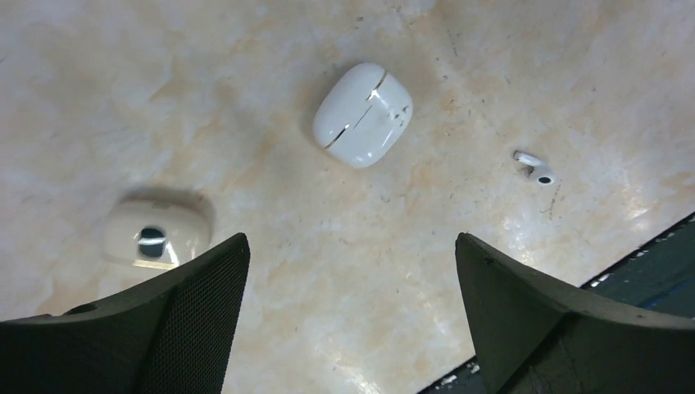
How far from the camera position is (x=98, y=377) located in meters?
0.061

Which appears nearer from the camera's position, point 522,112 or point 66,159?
point 66,159

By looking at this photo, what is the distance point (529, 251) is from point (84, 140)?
1.000 ft

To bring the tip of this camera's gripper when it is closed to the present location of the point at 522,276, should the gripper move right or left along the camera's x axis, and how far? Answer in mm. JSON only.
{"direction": "right", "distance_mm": 50}

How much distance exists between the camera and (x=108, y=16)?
6.59 inches

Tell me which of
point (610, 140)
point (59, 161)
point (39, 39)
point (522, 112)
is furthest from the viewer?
point (610, 140)

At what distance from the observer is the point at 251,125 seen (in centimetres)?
20.0

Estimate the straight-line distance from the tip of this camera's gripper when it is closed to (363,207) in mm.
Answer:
85

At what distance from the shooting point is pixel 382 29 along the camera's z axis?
19.5 centimetres

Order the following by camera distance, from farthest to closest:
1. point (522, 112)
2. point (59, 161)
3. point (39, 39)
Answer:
point (522, 112) → point (59, 161) → point (39, 39)

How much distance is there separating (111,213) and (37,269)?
67 millimetres

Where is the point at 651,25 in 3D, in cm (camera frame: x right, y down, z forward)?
(19.4, -11.1, 22.7)

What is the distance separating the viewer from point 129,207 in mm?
188

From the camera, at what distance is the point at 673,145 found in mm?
269

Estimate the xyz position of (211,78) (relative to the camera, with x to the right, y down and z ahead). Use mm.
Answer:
(-75, -63, 186)

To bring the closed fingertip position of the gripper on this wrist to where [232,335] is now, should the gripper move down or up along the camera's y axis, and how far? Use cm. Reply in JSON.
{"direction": "down", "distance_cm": 3.1}

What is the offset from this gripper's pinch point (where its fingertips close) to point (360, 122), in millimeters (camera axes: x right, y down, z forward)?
(4, -58, 38)

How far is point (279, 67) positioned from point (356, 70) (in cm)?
4.2

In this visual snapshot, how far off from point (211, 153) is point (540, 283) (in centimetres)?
17.5

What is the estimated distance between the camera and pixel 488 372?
0.362 ft

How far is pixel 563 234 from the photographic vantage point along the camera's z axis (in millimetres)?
279

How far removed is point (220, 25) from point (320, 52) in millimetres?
52

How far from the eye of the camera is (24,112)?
0.175 meters

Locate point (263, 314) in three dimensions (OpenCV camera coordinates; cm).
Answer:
(-6.3, 8.2, 24.8)

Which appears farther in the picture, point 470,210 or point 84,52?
point 470,210

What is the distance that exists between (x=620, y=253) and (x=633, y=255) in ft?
0.048

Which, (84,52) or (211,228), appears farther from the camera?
(211,228)
